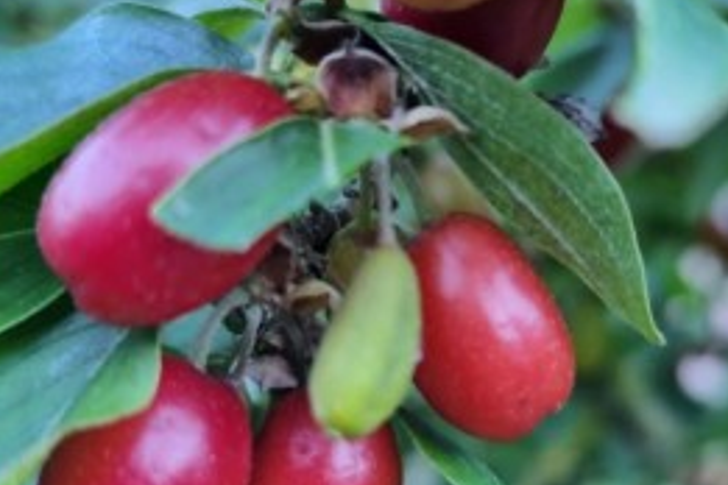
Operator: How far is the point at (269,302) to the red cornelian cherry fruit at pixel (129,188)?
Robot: 2.5 cm
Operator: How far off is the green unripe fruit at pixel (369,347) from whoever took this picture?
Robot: 18.9 cm
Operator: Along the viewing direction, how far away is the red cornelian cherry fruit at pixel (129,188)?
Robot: 18.8 cm
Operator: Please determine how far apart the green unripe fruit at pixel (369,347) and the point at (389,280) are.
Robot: 0.6 cm
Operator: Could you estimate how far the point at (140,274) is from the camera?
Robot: 19.0 cm
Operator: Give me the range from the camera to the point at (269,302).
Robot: 21.0 cm
